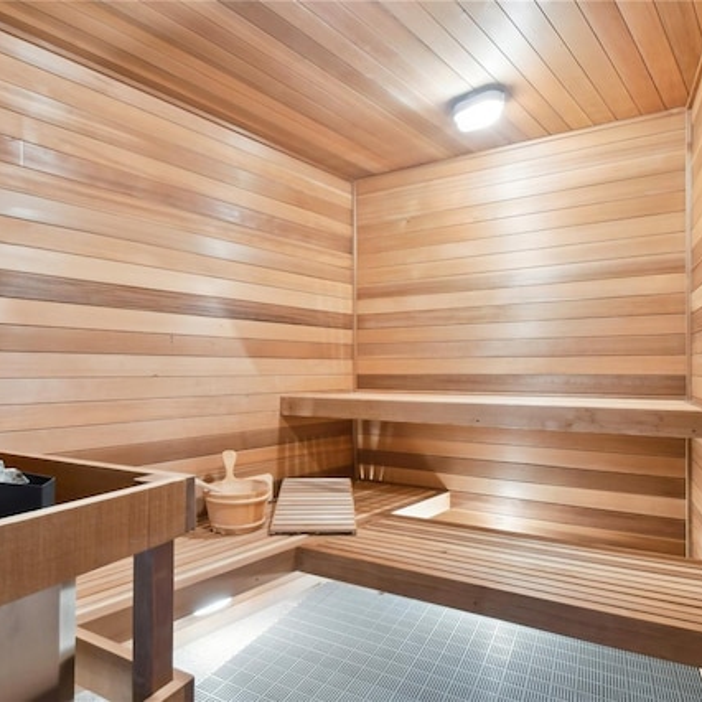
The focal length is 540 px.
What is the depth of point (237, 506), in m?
2.062
